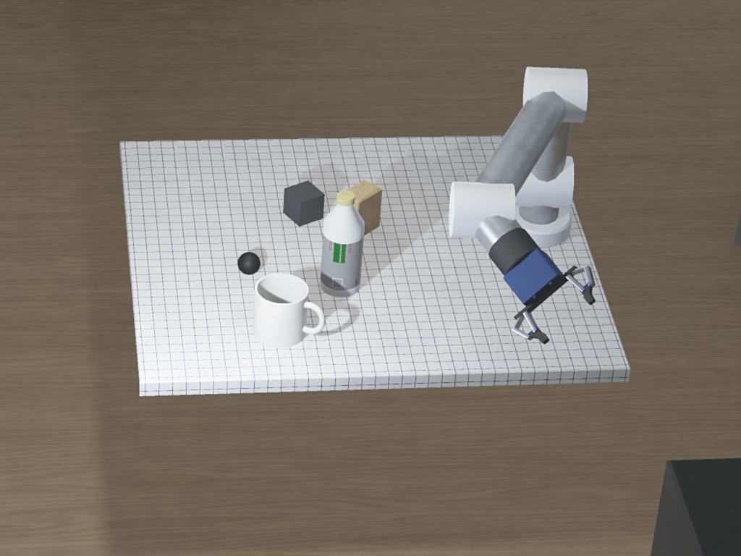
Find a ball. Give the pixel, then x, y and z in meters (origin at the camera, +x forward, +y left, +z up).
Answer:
(249,263), at (4.282, 0.207, 0.025)

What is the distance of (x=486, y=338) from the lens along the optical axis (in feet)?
13.79

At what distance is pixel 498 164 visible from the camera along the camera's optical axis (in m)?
4.12

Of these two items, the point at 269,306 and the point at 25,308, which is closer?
the point at 269,306

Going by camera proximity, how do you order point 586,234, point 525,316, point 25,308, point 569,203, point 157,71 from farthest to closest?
point 157,71 > point 586,234 > point 25,308 > point 569,203 > point 525,316

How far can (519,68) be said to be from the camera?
6.56 m

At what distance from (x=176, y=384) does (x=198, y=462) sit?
113.8 cm

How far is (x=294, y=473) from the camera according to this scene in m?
5.17

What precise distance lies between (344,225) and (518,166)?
31.0 centimetres

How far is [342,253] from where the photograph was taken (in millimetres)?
4219

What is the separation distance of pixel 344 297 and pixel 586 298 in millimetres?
481

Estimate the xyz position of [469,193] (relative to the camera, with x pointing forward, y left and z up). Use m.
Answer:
(4.054, -0.161, 0.136)

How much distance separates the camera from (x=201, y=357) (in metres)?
4.11

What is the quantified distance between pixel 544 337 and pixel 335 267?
427 mm

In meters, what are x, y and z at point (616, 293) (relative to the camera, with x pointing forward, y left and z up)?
(5.759, -0.566, -0.036)

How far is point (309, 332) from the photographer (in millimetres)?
4150

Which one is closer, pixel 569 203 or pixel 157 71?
pixel 569 203

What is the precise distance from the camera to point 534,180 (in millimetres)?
4370

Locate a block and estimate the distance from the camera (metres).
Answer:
[303, 203], 4.413 metres
